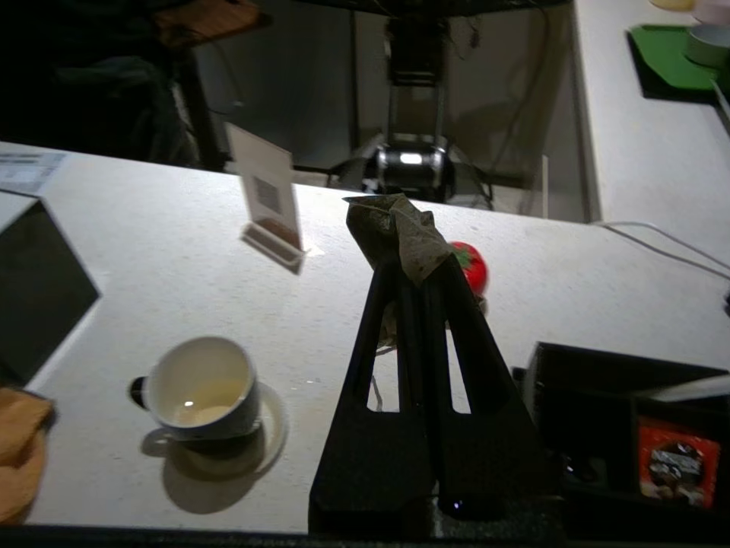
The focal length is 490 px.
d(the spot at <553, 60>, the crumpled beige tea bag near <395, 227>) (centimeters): 150
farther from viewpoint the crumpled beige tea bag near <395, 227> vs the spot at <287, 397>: spot at <287, 397>
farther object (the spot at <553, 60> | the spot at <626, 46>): spot at <553, 60>
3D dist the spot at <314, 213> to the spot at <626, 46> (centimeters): 78
